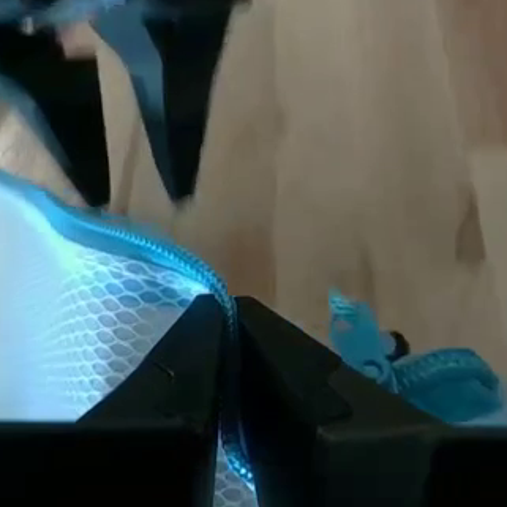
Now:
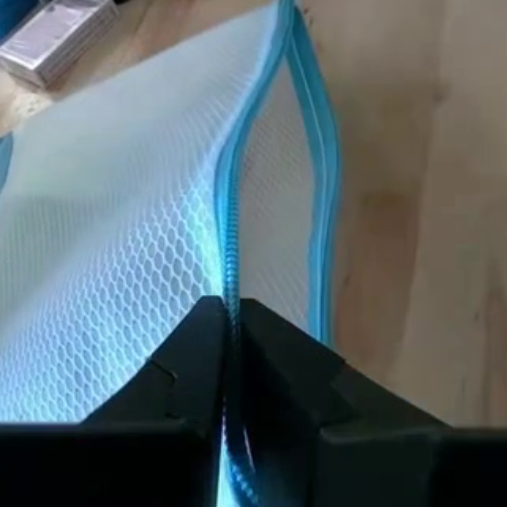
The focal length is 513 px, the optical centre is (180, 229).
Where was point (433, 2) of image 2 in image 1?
[266, 25]
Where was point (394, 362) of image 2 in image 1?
hidden
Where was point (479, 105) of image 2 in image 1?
[315, 125]
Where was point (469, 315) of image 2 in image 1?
hidden
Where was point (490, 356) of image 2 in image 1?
hidden
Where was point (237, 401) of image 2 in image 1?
on the gripper
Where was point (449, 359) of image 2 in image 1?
hidden
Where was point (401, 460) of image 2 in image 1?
on the gripper
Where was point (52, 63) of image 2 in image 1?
out of view
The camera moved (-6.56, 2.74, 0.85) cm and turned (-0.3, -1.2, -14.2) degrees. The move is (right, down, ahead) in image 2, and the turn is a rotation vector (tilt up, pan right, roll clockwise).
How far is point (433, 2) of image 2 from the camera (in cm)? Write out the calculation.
In image 1: (266, 25)
Lens distortion: small
Corrected for the turn = (266, 25) rotated by (0.3, 1.2, 14.2) degrees = (325, 50)
Shift in x = 325 - 433 = -108 px
Pixels from centre = 325 - 180 = 145 px
Depth = (focal length * move right - pixels from centre * move ahead) / shift = (513 * (-6.56) - 145 * 0.85) / (-108) = (-3365.28 - 123.25) / (-108) = -3488.53 / (-108) = 32.3 cm
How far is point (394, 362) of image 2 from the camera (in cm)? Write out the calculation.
In image 1: hidden, so can't triangulate
Estimated depth ~ 20.8 cm
